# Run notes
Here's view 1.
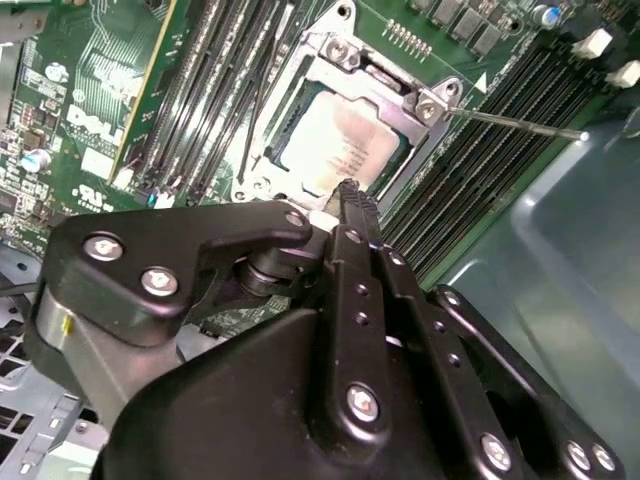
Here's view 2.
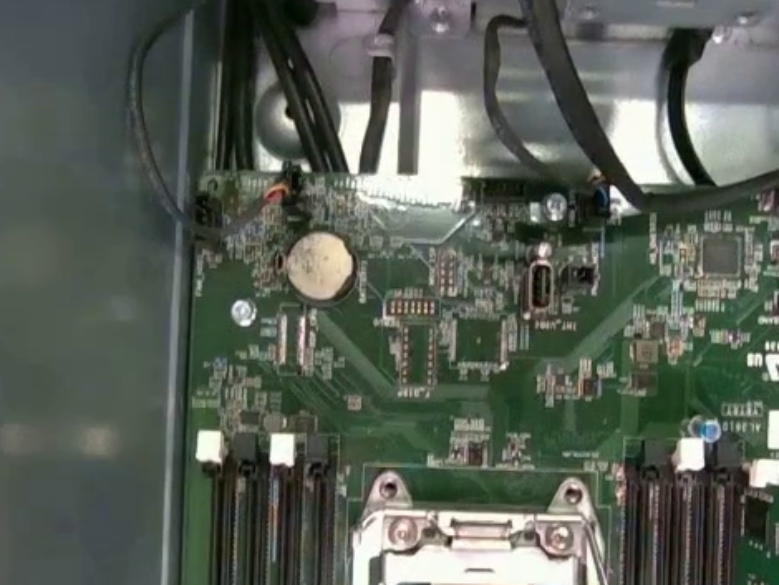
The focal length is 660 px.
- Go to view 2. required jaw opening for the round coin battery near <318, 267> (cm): 2
